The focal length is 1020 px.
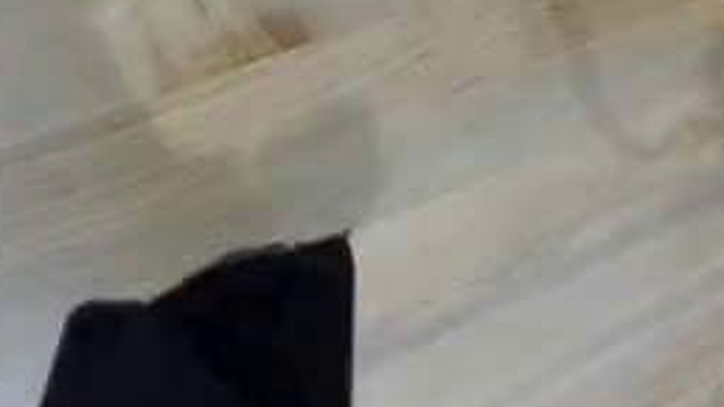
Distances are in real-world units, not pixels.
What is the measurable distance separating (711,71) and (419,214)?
0.617ft

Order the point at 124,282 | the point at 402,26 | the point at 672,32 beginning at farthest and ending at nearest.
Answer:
the point at 672,32
the point at 402,26
the point at 124,282

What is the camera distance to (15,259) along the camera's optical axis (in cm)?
42.6

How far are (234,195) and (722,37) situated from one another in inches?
11.18

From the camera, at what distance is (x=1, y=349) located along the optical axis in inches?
16.84

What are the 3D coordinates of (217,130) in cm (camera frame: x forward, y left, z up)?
(45.3, 6.4, 3.3)

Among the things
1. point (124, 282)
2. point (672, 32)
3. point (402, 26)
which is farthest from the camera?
point (672, 32)

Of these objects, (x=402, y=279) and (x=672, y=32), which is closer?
(x=402, y=279)

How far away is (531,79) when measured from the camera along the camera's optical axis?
51.2cm

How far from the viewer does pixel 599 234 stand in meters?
0.538

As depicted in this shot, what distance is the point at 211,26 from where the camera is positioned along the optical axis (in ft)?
1.463

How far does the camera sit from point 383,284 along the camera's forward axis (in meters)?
0.493

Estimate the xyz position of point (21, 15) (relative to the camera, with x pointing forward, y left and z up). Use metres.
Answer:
(0.415, 0.139, 0.077)

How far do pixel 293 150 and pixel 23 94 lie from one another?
0.120 meters

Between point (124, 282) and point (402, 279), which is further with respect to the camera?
point (402, 279)

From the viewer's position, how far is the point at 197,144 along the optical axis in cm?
45.0

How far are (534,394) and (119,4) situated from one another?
286 mm

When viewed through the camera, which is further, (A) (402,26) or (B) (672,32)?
(B) (672,32)

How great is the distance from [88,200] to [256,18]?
0.109m

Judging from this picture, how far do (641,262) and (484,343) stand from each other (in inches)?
4.01

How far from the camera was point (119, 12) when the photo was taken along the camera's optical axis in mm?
430

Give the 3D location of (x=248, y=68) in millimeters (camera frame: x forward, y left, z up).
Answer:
(455, 51, 60)

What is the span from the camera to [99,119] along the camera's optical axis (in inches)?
17.03
